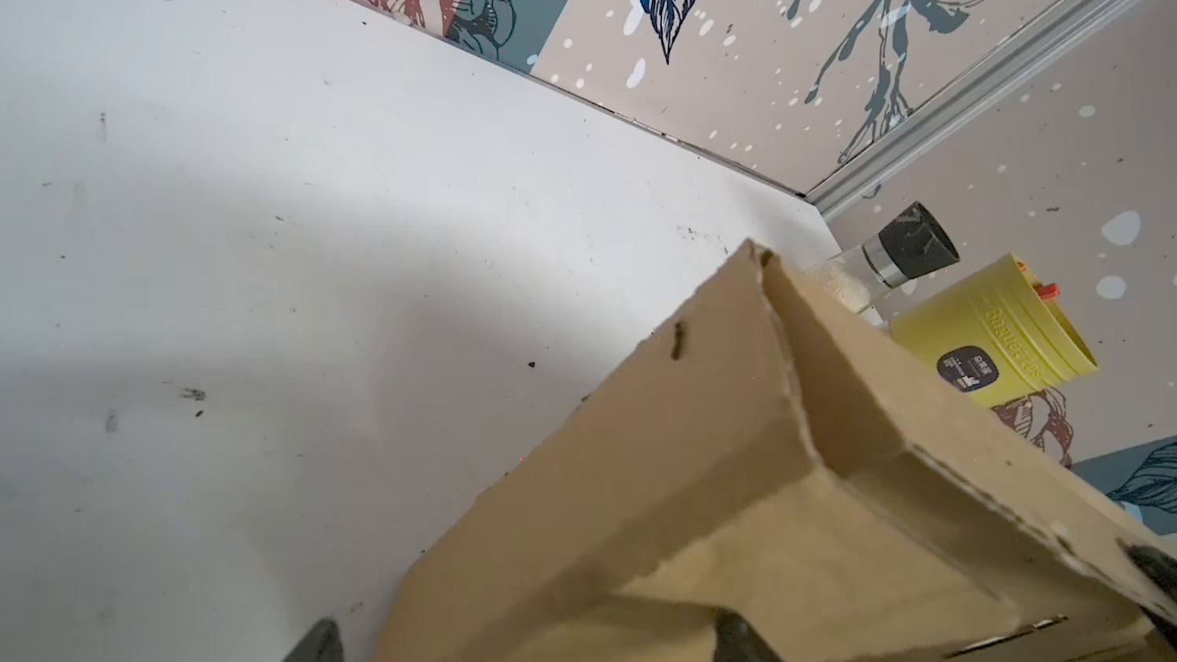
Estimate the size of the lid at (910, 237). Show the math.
True size ≈ 5.5 cm
Endpoints: (895, 218), (937, 269)
Apparent size = √((937 − 895)² + (269 − 218)²) = 66 px
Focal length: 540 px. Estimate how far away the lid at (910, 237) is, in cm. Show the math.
Depth = focal length × true size ÷ apparent size = 540 × 5.5 ÷ 66 = 45.0 cm
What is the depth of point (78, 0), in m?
0.230
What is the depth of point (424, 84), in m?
0.351
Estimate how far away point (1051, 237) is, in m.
0.634
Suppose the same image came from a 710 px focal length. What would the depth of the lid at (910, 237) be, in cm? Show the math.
Depth = focal length × true size ÷ apparent size = 710 × 5.5 ÷ 66 = 59.2 cm
